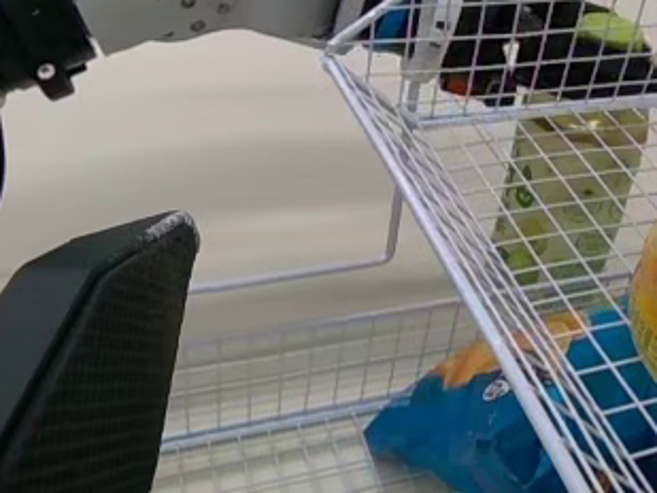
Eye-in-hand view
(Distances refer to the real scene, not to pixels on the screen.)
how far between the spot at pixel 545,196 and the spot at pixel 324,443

Approx. 14.2cm

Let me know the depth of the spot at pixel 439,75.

Approx. 31.1cm

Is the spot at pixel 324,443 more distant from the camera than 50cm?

No

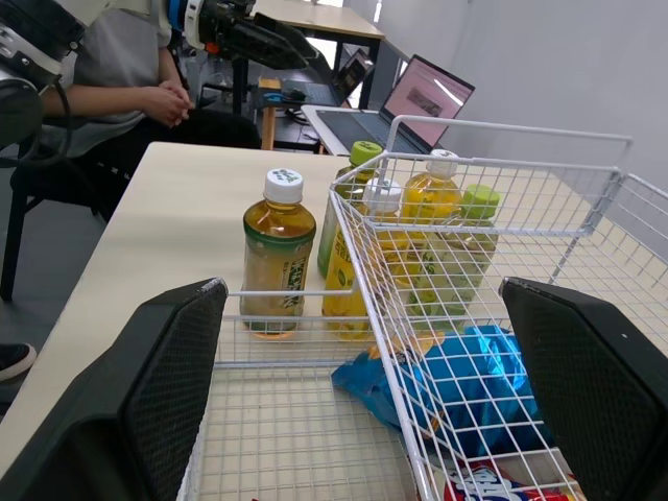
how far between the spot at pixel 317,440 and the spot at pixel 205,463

Approx. 7.9cm

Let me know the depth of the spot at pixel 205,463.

Approx. 27.3cm

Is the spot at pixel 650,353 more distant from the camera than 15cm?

No

